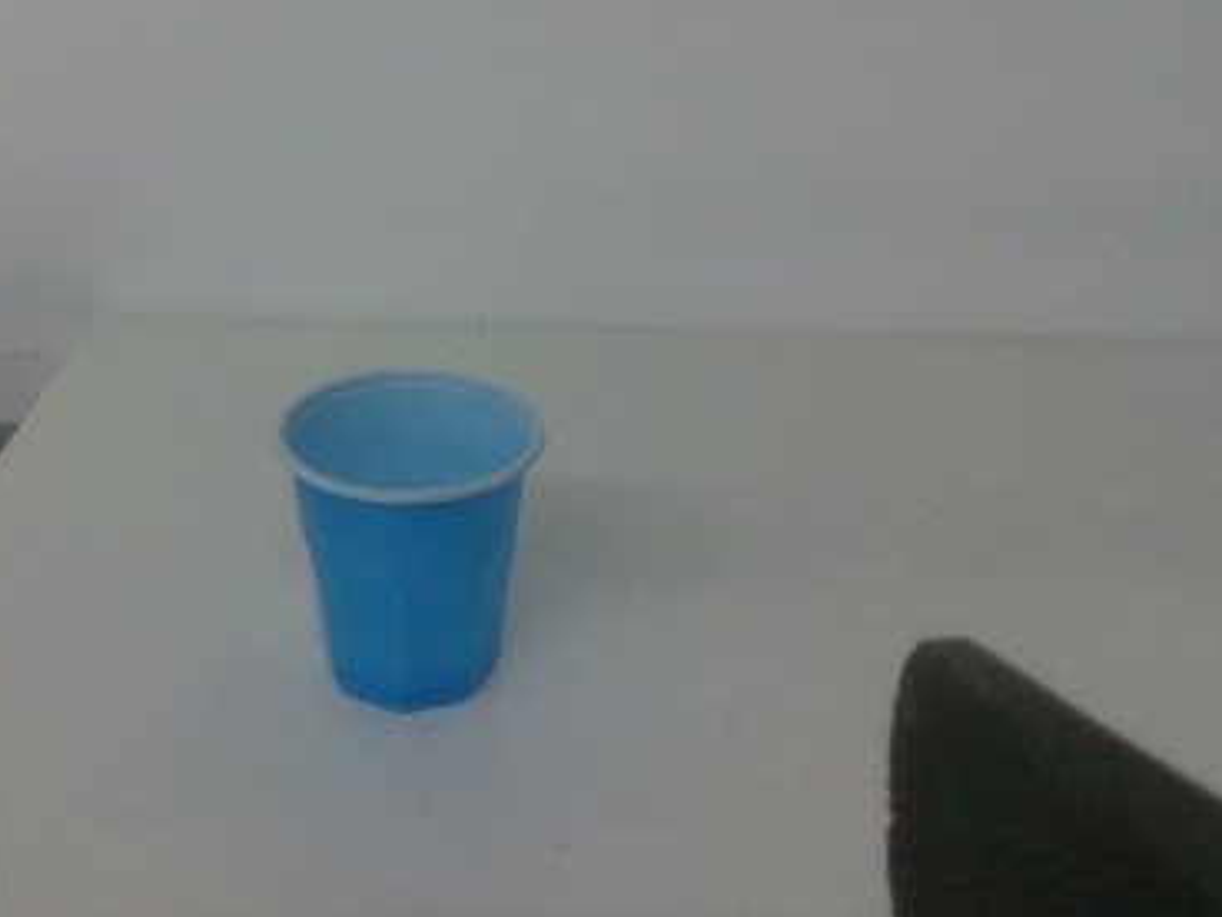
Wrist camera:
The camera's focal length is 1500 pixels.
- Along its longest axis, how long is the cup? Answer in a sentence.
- From one end to the other, the cup is roughly 9.3cm.
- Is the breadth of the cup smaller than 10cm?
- Yes
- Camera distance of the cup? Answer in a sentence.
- From the viewpoint of this photo, the cup is 37.2cm away.
